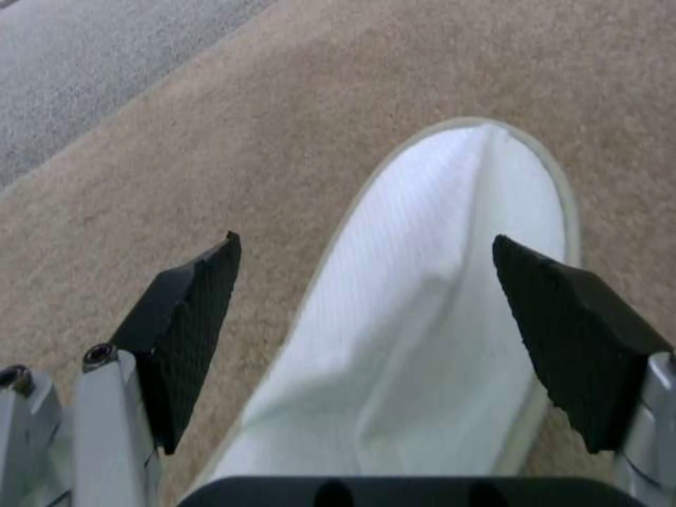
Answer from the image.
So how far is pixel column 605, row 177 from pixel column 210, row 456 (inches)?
8.6in

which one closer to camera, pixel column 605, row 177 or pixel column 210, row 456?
pixel column 210, row 456

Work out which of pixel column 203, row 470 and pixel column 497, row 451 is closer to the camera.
pixel column 497, row 451

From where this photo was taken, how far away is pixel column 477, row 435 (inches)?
4.7in

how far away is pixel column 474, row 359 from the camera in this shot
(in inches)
5.1in

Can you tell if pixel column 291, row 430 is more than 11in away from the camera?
no

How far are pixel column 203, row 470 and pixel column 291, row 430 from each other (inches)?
1.9in

